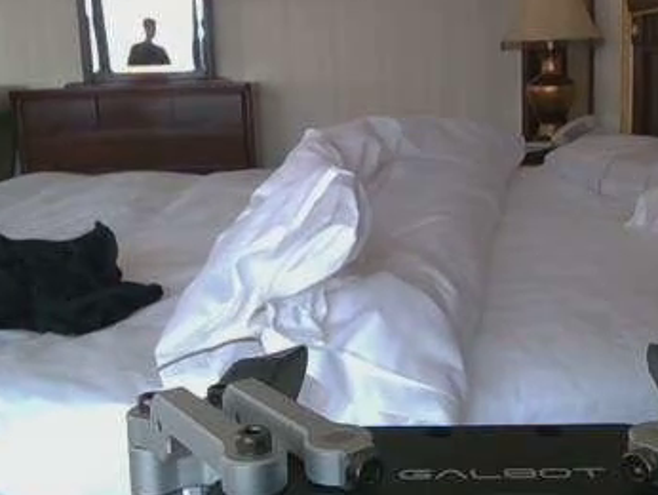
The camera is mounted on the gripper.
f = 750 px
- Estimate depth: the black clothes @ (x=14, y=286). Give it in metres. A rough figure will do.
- Roughly 1.09 metres.
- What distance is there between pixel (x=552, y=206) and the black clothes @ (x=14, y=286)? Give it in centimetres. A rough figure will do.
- Roughly 127 centimetres.
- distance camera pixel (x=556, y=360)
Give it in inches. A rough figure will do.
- The depth is 36 inches.
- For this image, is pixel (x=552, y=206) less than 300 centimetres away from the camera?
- yes
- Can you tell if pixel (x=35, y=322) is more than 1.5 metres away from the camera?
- no
